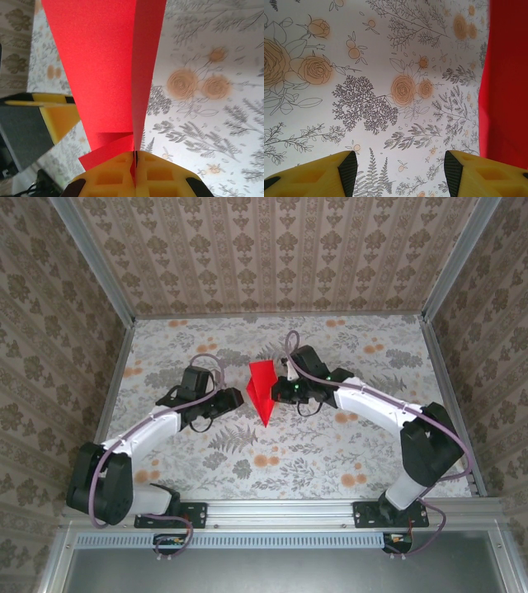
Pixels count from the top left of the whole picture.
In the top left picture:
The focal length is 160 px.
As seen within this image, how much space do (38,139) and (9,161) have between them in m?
0.031

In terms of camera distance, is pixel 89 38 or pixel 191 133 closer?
pixel 89 38

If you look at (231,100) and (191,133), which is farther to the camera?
(191,133)

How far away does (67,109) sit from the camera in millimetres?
150

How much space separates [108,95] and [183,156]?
16.3 cm

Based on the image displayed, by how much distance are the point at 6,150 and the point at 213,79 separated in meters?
0.218

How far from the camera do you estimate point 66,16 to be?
77 mm

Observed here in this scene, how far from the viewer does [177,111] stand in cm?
21.8

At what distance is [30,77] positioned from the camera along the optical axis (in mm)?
510

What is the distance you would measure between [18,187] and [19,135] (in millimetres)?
630

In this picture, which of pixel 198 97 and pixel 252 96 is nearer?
pixel 252 96

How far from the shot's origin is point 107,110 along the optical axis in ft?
0.341

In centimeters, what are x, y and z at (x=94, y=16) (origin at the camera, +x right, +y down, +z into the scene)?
(-1.8, -3.9, 7.5)

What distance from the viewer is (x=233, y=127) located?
0.585 ft

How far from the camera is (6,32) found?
1.641ft

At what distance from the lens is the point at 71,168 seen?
0.375m

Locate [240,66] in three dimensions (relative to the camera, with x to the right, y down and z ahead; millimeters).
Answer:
(117, -35, 174)
